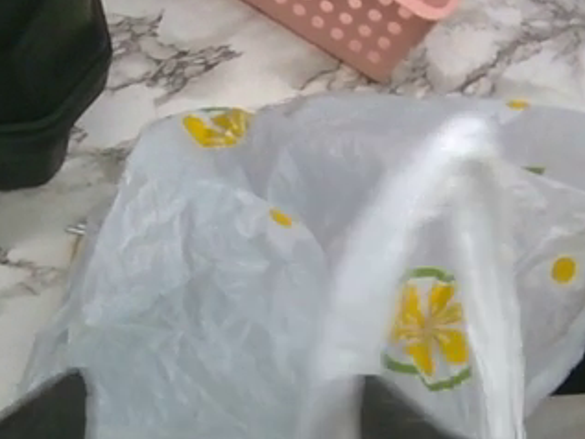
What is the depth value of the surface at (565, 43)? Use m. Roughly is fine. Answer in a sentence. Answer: That's 0.60 meters.
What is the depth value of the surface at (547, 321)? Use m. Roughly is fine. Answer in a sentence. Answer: That's 0.31 meters.
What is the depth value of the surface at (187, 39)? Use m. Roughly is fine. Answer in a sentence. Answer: That's 0.49 meters.
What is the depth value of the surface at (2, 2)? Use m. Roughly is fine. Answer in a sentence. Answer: That's 0.26 meters.
